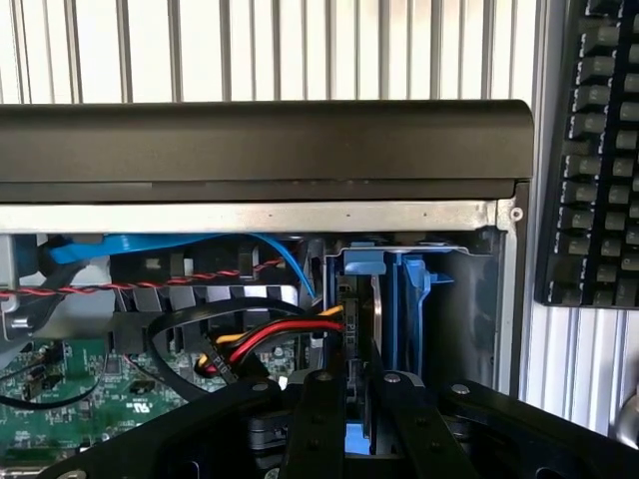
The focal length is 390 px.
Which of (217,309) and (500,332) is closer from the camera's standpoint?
(500,332)

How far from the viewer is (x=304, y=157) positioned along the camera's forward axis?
5.52 inches

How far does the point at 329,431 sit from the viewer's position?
79 millimetres

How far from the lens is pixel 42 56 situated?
30.3cm

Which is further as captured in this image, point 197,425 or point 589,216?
point 589,216

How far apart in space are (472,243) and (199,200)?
0.11 meters

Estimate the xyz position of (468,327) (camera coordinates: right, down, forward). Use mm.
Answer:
(74, 42, 195)

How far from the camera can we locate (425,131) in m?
0.14

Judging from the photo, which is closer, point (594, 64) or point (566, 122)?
point (594, 64)

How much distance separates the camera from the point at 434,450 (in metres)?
0.07

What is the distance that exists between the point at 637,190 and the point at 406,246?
0.23 meters

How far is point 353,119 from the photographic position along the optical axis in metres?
0.14

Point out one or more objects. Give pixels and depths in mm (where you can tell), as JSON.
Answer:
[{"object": "blue cable", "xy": [178, 240]}, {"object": "black keyboard", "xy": [600, 149], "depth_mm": 276}, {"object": "disk", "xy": [358, 299], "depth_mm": 166}]

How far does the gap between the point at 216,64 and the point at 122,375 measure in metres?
0.26

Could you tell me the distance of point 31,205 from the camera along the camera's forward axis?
0.473 feet

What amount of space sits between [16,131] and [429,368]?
213mm

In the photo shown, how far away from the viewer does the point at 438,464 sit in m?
0.07

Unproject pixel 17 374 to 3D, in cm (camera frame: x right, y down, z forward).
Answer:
(-22.0, 9.6, 28.3)
